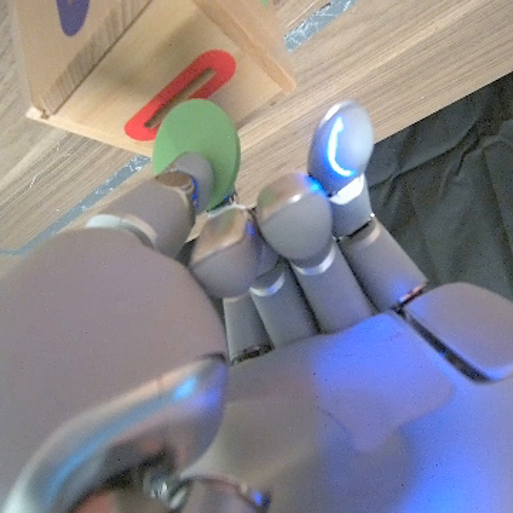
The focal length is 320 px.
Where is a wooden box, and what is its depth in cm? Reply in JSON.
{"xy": [123, 57], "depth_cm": 12.0}
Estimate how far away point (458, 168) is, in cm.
47.7
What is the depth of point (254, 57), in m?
0.138
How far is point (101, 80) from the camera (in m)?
0.127
